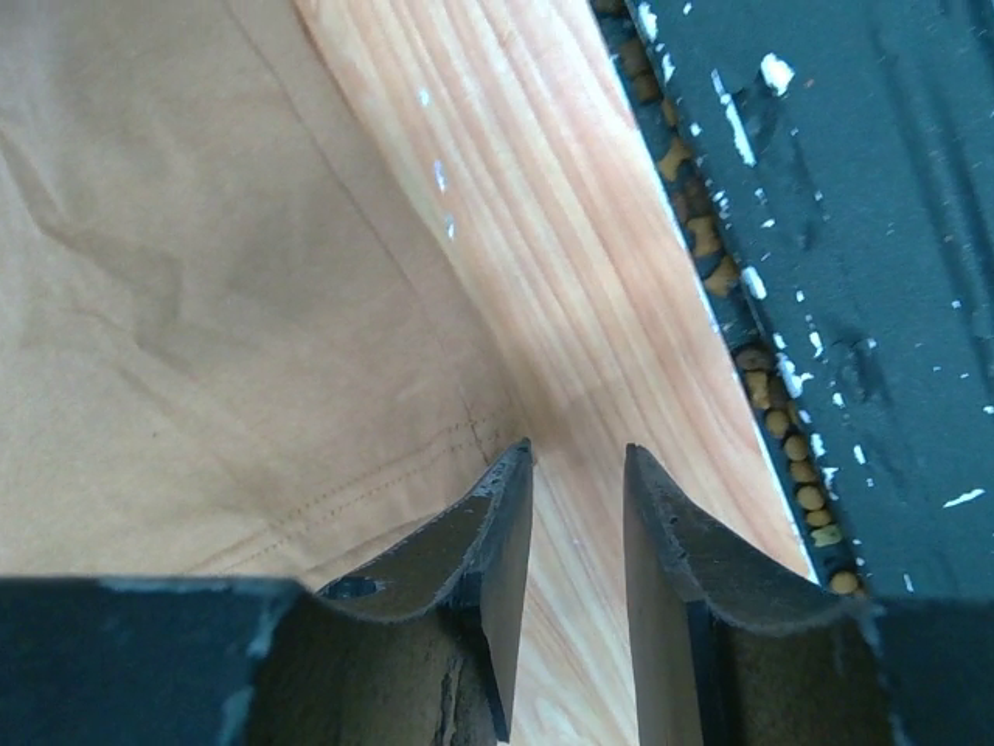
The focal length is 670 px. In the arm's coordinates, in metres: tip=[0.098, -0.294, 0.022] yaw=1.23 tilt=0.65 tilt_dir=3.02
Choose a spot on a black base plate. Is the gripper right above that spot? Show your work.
Black base plate: at (924, 311)
Going straight down, the gripper lands at: (585, 438)
Error right in the picture ≈ 0.074 m
Error up in the picture ≈ 0.034 m
Picture right, in the arm's axes = (cos(yaw), sin(yaw)) = (cos(1.23), sin(1.23)) = (0.334, 0.942)
Picture up, in the arm's axes = (-sin(yaw), cos(yaw)) = (-0.942, 0.334)
Move = error right · picture right + error up · picture up = 0.074 · (0.334, 0.942) + 0.034 · (-0.942, 0.334) = (-0.007, 0.081) m
New position = tip + move = (0.098, -0.294) + (-0.007, 0.081) = (0.091, -0.213) m
Distance to move = √((-0.007)² + 0.081²) = 0.081 m
Lined up (within 0.02 m)? 0.081 ≥ 0.02, so no
